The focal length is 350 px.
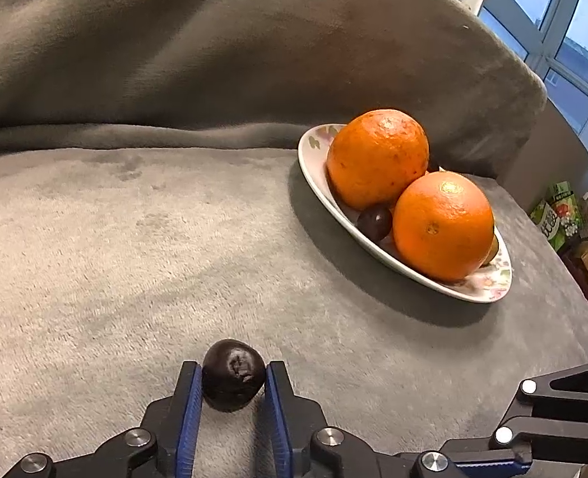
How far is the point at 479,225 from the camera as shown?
17.0cm

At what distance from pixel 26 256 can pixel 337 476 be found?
15.3 cm

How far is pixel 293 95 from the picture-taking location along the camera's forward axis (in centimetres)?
26.0

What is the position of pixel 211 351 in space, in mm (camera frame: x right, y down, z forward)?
(-29, 40, 116)

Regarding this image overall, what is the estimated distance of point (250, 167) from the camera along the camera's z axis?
0.24 meters

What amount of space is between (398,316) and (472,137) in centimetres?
33.2

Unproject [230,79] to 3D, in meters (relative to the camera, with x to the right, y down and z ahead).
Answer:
(-0.041, -0.115, 0.226)

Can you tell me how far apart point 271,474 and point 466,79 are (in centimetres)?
40.0

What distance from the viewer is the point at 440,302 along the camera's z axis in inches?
8.12

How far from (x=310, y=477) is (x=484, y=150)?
0.48 m

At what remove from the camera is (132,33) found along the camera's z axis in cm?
16.6

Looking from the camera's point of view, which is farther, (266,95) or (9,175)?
(266,95)

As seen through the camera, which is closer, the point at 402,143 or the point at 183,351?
the point at 183,351

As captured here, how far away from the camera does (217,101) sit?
9.36 inches

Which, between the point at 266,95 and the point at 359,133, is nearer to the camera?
the point at 359,133

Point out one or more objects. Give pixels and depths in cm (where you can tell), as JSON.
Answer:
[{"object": "grey cushion", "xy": [128, 23], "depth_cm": 15.9}, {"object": "window", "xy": [577, 12]}, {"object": "dark grape", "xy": [374, 222], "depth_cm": 20.2}, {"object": "flowered oval plate", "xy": [484, 291], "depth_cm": 19.2}, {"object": "grey plush blanket", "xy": [44, 275], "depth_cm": 12.0}, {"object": "small dark fruit", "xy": [233, 375], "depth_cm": 10.7}]

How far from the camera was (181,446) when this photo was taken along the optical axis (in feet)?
0.22

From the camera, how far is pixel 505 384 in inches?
6.93
